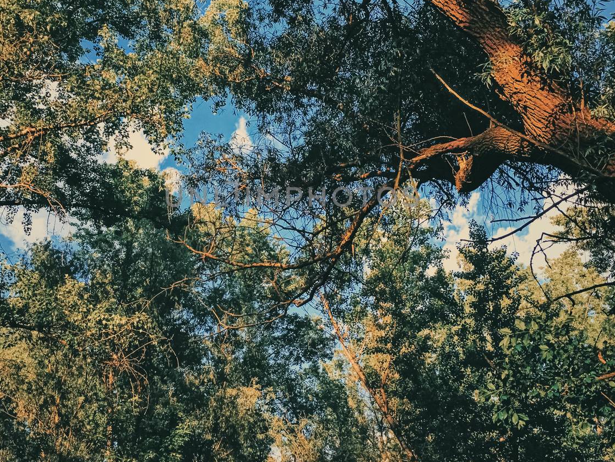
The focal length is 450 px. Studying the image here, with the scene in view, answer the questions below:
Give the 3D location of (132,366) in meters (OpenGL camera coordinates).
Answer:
(-2.53, -1.94, -6.56)

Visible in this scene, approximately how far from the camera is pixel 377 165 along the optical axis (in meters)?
4.90

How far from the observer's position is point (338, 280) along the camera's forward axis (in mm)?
5430

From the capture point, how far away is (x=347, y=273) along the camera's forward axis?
516 cm

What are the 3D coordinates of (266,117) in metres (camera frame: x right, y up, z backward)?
(-0.60, 1.65, -6.33)

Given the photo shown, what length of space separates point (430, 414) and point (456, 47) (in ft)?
60.9

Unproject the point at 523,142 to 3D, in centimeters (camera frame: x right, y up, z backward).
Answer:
(172, 71, -359)

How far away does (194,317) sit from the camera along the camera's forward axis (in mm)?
25231

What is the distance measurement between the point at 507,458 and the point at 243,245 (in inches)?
728

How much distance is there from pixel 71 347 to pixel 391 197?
8.05 meters

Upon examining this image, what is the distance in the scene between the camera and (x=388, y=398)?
1977 centimetres

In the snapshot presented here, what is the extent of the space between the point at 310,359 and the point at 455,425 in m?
9.02

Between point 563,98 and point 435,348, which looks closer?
point 563,98

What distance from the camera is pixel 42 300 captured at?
350 inches

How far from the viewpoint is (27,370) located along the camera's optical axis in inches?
590

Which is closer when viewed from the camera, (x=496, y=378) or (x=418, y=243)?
(x=496, y=378)

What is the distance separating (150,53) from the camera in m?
9.85

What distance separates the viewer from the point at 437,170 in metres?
4.86

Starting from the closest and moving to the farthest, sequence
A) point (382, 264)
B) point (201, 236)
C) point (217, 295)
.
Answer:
point (201, 236), point (382, 264), point (217, 295)

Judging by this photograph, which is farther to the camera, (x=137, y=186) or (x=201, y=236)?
(x=137, y=186)

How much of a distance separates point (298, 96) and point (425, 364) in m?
18.1

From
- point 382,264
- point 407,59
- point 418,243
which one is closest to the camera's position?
point 407,59

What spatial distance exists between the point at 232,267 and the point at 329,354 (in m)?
21.1
